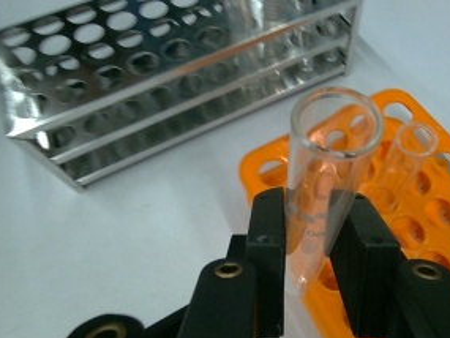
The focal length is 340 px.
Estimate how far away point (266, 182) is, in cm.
20.5
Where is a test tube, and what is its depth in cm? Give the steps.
Position in the image: (414, 146)
Opposite edges: (385, 156), (415, 176)
Apparent span = sqrt((415 - 385)^2 + (176 - 156)^2) = 36 px
Actual span: about 2.1 cm
Depth = focal length * actual span / apparent span = 340 * 2.1 / 36 = 19.8 cm
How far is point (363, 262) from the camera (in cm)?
7.4
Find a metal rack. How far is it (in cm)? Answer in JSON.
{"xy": [127, 73], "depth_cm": 21.2}
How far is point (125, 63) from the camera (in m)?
0.216
